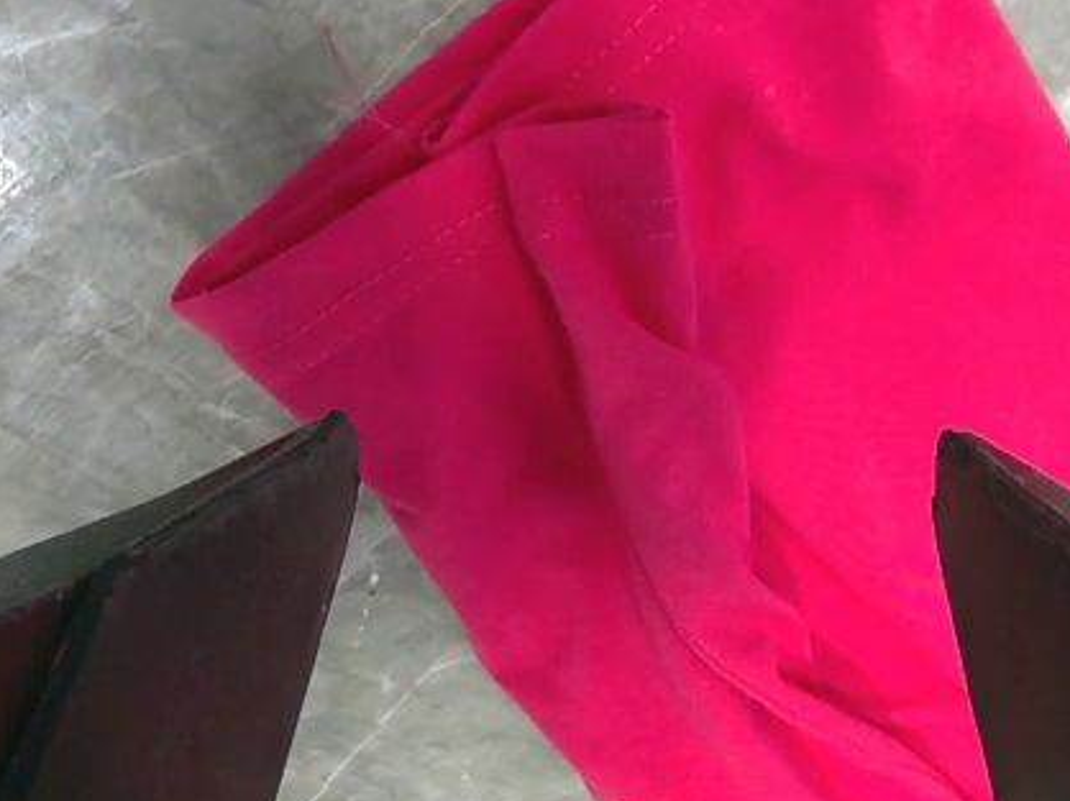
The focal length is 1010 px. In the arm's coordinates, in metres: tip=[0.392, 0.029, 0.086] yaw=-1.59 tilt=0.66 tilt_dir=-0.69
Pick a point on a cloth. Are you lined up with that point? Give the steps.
Cloth: pixel (654, 282)
Going straight down, the gripper lands at: (515, 306)
Offset right in the image ≈ 0.027 m
Offset up in the image ≈ 0.004 m
Image right, in the arm's axes = (cos(yaw), sin(yaw)) = (cos(-1.59), sin(-1.59)) = (-0.019, -1.000)
Image up, in the arm's axes = (-sin(yaw), cos(yaw)) = (1.000, -0.019)
Move = offset right × image right + offset up × image up = 0.027 × (-0.019, -1.000) + 0.004 × (1.000, -0.019) = (0.003, -0.027) m
New position = tip + move = (0.392, 0.029) + (0.003, -0.027) = (0.395, 0.002) m
Length of the move = √(0.003² + (-0.027)²) = 0.027 m
Lined up (within 0.02 m)? 0.027 ≥ 0.02, so no
